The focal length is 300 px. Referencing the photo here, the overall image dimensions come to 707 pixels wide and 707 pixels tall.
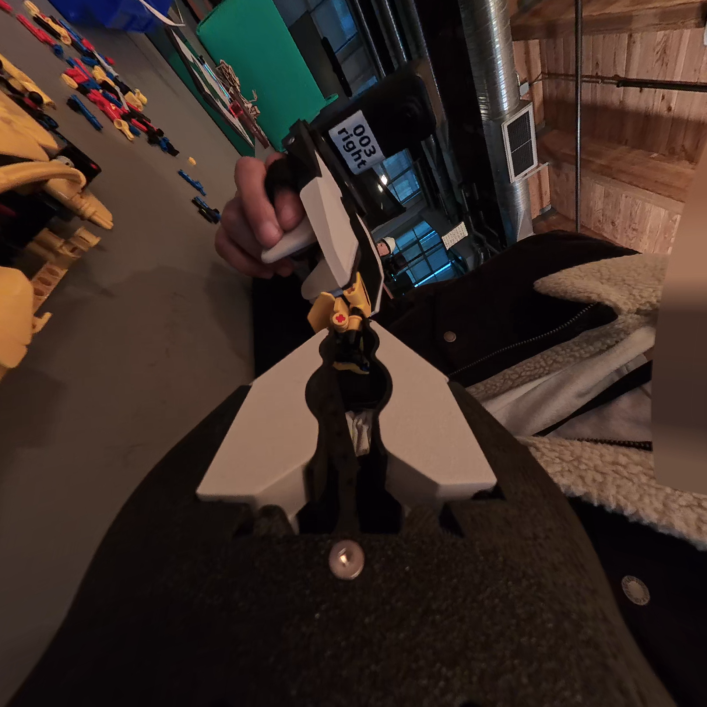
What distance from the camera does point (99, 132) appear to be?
0.238m

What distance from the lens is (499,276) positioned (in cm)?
36.3

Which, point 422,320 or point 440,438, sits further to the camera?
point 422,320

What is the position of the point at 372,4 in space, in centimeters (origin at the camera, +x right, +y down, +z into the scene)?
(28.3, -510.6, 434.5)

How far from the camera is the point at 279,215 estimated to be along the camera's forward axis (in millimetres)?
174

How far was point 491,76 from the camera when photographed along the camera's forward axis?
115.61 inches

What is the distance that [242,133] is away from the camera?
72.5 cm

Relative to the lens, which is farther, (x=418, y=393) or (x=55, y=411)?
(x=55, y=411)

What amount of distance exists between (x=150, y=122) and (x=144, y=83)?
0.386ft

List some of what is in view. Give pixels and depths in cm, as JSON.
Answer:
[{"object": "small yellow Lego sub-assembly", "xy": [344, 312], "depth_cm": 14.1}]

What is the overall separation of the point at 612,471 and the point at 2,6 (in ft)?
1.761

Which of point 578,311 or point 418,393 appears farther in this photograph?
point 578,311

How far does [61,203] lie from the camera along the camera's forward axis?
12.8 centimetres

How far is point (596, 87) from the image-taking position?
116.36 inches

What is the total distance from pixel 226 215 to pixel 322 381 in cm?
16.9

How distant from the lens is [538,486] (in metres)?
0.065

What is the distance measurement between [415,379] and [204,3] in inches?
174.33

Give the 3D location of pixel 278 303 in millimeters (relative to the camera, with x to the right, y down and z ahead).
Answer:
(-84, -56, 331)
